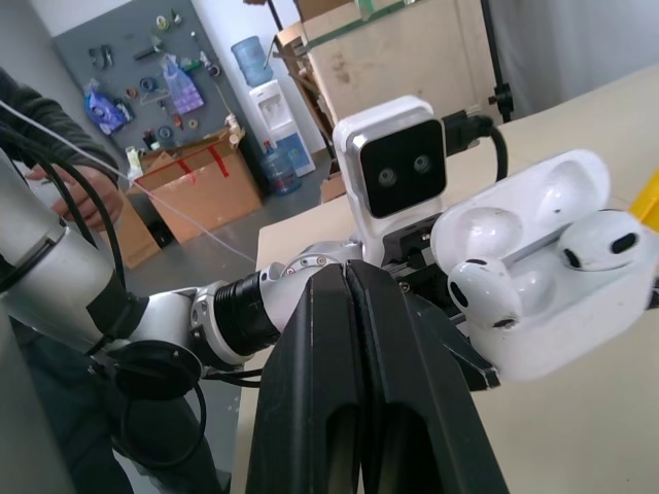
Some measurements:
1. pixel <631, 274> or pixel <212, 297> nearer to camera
pixel <631, 274>
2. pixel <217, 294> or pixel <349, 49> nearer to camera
pixel <217, 294>
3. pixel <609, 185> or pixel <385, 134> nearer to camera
pixel <609, 185>
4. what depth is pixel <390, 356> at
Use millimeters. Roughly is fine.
62
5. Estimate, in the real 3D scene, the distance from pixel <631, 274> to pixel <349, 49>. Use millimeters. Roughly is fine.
920
